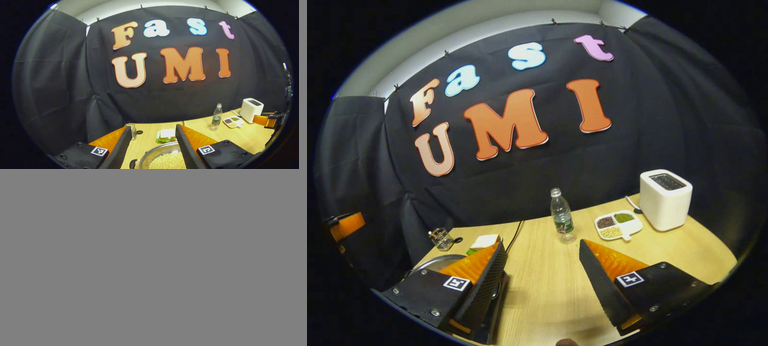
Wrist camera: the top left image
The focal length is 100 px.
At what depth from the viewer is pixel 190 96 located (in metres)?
0.743

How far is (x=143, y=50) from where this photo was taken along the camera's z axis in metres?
0.753

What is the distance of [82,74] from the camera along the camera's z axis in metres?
0.714

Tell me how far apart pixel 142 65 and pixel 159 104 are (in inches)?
15.63

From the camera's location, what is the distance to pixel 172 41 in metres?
0.703

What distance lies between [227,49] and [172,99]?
0.775 metres

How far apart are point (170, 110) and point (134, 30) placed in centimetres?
89.8

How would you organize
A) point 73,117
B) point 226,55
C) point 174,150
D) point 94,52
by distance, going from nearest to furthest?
point 174,150 → point 73,117 → point 226,55 → point 94,52

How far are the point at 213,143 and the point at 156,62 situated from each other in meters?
0.735

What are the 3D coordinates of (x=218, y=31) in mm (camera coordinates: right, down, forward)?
(688, -601, 606)

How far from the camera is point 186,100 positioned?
0.753 meters

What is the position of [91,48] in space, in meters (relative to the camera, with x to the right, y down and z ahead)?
(-0.623, -0.438, 0.812)

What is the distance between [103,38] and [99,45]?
0.298 ft

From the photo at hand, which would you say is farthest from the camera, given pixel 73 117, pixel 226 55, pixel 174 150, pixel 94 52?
pixel 94 52

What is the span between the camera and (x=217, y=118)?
17.74 inches

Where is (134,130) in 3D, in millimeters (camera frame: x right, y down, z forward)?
(-103, 359, 585)

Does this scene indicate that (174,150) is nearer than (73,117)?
Yes

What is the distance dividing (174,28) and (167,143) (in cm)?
94.4

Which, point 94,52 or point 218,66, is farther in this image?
point 94,52

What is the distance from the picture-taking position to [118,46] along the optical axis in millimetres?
786

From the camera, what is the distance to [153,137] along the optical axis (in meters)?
0.553

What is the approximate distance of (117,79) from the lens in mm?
819

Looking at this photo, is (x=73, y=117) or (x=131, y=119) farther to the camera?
(x=131, y=119)
